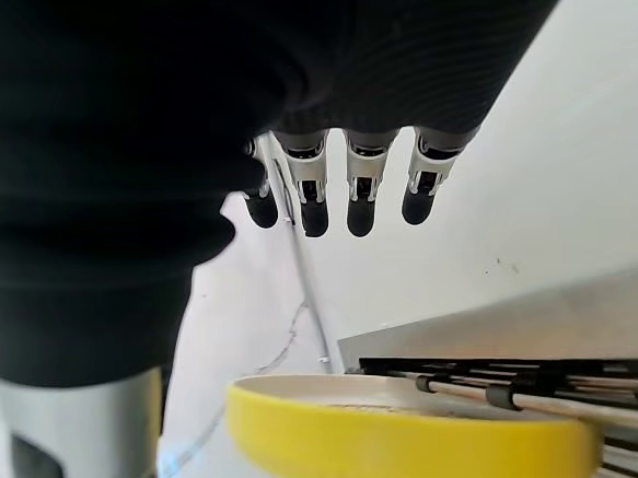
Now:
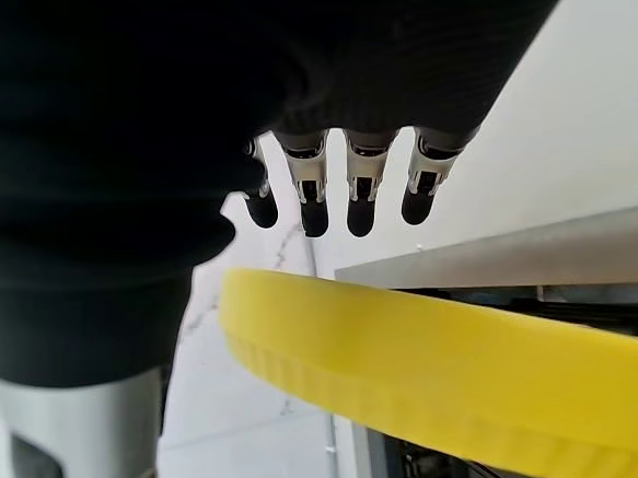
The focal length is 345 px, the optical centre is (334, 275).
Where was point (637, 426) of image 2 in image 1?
[485, 460]
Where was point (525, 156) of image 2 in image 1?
[432, 261]
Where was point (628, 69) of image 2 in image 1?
[464, 214]
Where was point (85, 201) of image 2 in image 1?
on the gripper
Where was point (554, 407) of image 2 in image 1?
[435, 453]
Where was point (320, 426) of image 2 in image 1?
out of view
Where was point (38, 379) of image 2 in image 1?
on the gripper
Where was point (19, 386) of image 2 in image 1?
on the gripper
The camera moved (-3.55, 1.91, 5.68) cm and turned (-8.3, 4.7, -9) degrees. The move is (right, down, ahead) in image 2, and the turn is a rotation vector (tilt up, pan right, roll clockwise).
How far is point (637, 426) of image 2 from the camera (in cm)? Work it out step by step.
Same point in image 1: (485, 460)
Lens distortion: small
Without the rotation = (485, 460) rotated by (8.3, -4.7, 9) degrees = (420, 413)
Parallax in x = 420 - 637 = -217 px
Pixels from centre = 420 - 334 = 86 px
Depth = (focal length * move right - pixels from centre * move ahead) / parallax = (345 * (-3.55) - 86 * 5.68) / (-217) = (-1224.75 - 488.48) / (-217) = -1713.23 / (-217) = 7.9 cm
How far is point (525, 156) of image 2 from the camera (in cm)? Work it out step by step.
Same point in image 1: (432, 261)
Lens distortion: small
Without the rotation = (432, 261) rotated by (8.3, -4.7, 9) degrees = (408, 225)
Parallax in x = 408 - 525 = -117 px
Pixels from centre = 408 - 334 = 74 px
Depth = (focal length * move right - pixels from centre * move ahead) / parallax = (345 * (-3.55) - 74 * 5.68) / (-117) = (-1224.75 - 420.32) / (-117) = -1645.07 / (-117) = 14.1 cm
